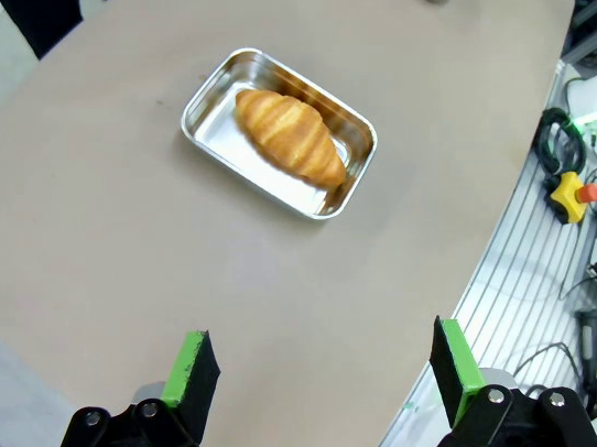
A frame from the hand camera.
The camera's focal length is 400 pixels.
[request] The spot at (204, 17) is less than 60 centimetres from camera, true?
[reply] Yep
[request] How far is the spot at (194, 98) from me, looking through this camera in centimeters?
[reply] 40.2 centimetres
[request] From the camera, how far is the spot at (355, 60) in centimeters?
[reply] 49.8 centimetres
[request] Measure the straight-line distance from the spot at (204, 17) to the spot at (397, 252). [centimeters]
[reply] 38.4 centimetres
